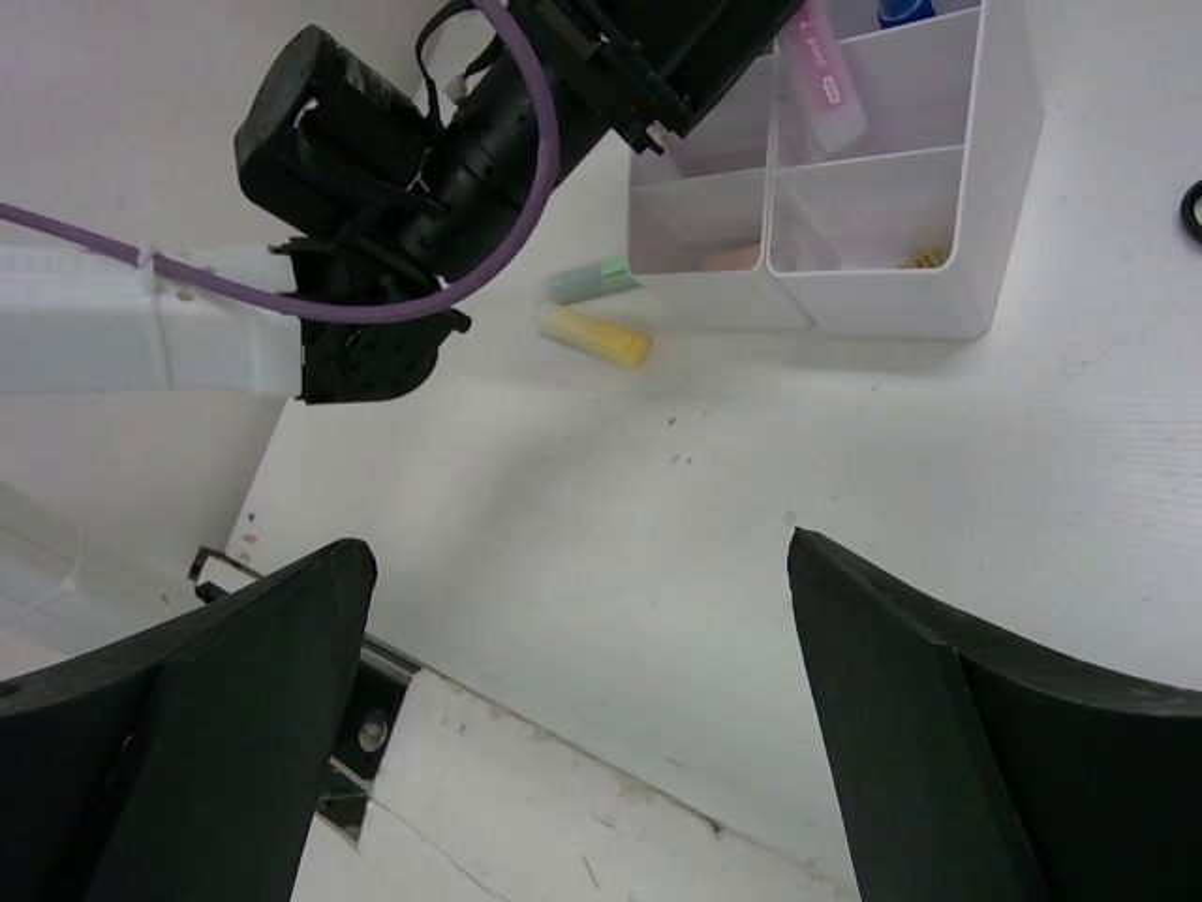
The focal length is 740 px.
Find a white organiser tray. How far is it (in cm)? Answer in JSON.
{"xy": [932, 179], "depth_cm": 33.7}
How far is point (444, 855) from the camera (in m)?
0.466
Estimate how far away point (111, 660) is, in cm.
8.6
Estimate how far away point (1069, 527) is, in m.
0.319
